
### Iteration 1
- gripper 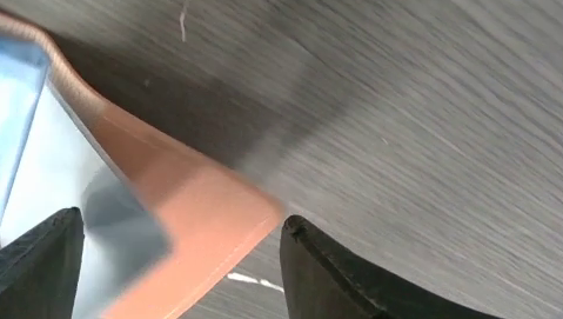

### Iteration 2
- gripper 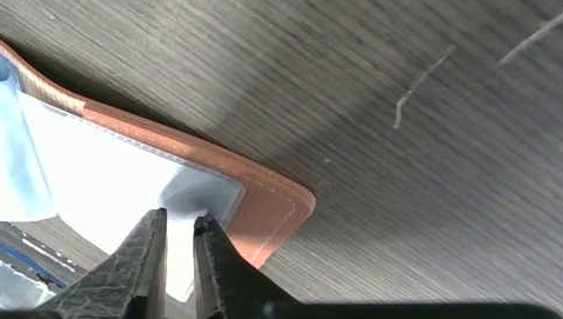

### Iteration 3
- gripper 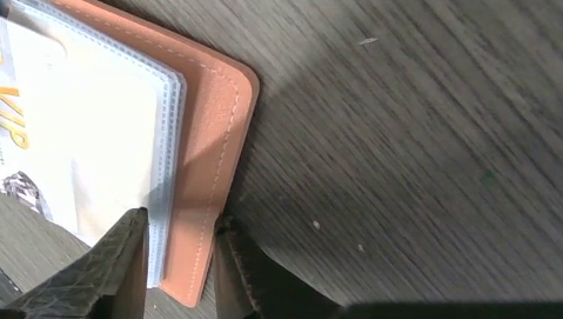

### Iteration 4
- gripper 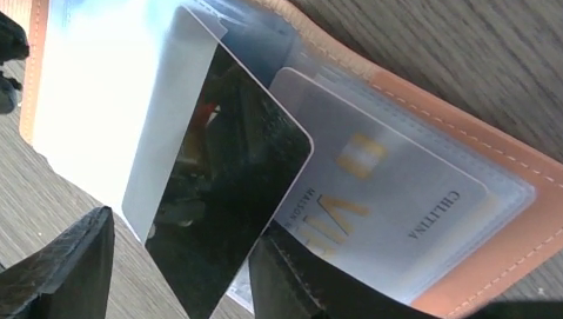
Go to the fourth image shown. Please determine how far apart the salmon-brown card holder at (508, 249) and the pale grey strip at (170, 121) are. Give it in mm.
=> 91 millimetres
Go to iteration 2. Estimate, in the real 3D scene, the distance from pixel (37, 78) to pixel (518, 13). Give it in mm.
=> 98 millimetres
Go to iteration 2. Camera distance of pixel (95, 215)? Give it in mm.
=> 173 millimetres
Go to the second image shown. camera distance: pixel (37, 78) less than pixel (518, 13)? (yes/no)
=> no
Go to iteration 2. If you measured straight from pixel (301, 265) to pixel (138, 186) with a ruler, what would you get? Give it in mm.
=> 54 millimetres
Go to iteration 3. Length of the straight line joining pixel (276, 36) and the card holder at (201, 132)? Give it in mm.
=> 33 millimetres
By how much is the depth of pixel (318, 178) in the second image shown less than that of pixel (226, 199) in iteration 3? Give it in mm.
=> 25 millimetres
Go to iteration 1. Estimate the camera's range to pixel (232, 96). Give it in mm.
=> 151 millimetres
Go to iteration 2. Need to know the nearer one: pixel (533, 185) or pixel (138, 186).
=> pixel (533, 185)
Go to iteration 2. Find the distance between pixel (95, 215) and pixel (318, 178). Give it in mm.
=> 97 millimetres
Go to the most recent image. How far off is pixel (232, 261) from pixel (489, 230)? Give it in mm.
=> 62 millimetres
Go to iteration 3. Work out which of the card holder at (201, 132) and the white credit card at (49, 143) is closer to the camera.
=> the card holder
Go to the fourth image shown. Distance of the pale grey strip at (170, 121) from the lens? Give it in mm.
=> 139 millimetres
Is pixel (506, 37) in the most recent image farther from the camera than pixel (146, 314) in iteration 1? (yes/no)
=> no
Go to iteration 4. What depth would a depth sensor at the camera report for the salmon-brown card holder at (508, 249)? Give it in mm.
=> 133 millimetres
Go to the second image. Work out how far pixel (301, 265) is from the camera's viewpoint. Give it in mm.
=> 155 millimetres
